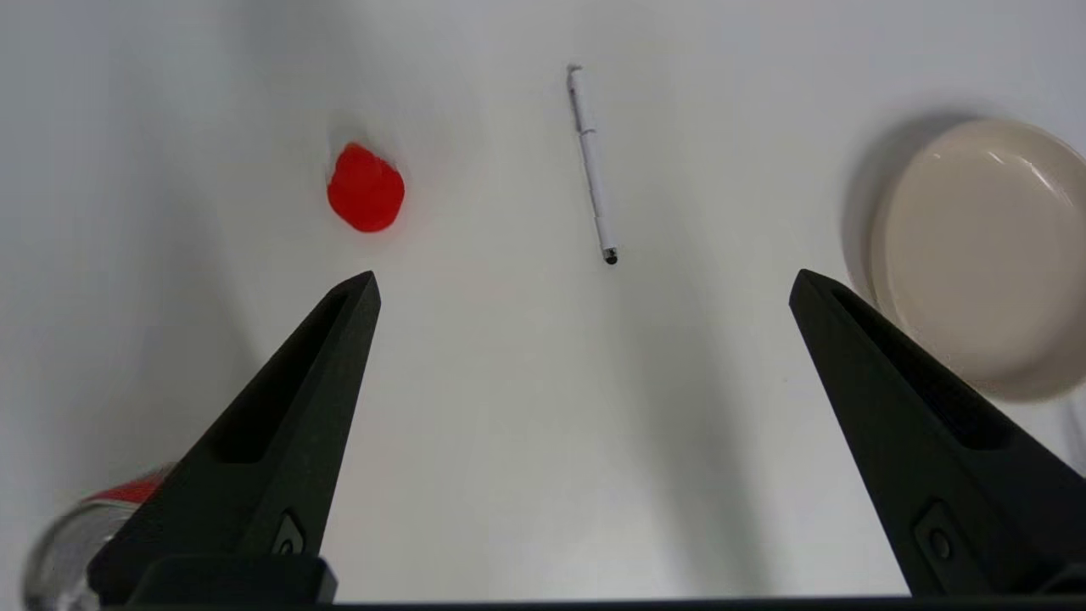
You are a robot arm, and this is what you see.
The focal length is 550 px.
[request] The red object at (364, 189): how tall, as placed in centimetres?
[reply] about 4.1 cm
